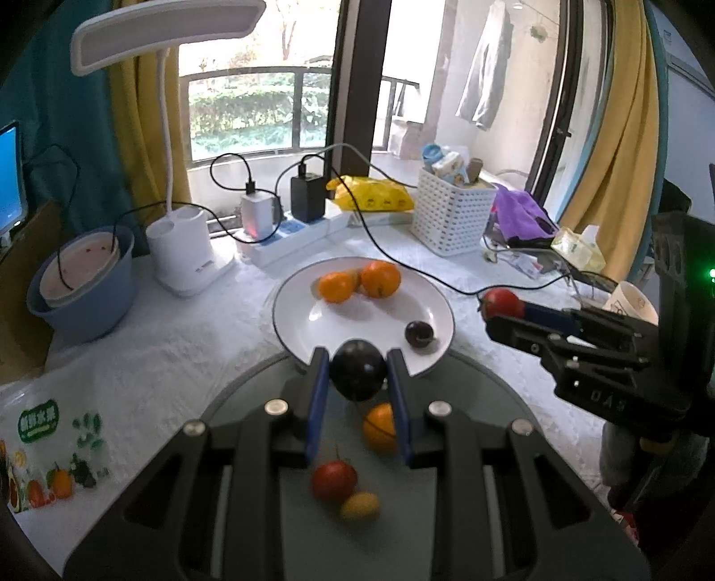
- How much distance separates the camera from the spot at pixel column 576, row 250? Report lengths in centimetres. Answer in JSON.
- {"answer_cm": 37.4}
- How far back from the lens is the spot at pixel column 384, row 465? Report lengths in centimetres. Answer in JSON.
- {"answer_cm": 17.5}
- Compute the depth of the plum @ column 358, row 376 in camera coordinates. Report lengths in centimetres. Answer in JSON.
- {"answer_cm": 11.0}
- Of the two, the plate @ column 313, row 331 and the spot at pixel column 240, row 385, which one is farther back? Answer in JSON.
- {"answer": "plate @ column 313, row 331"}
